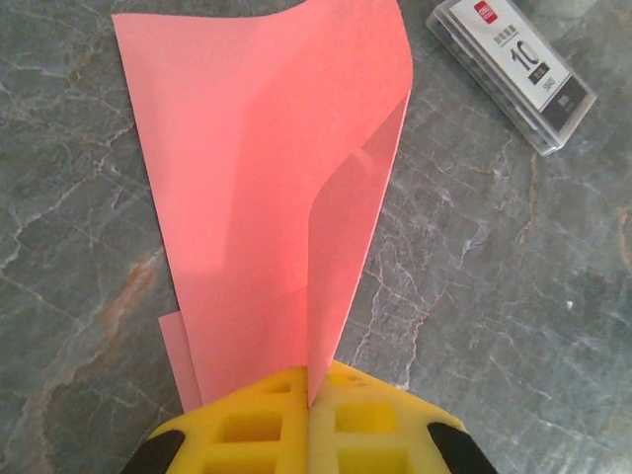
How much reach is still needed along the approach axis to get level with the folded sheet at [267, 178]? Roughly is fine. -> 5 centimetres
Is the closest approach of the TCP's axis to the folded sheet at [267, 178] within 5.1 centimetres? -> yes
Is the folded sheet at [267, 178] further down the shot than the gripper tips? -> no
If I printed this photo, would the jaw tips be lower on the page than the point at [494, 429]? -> no
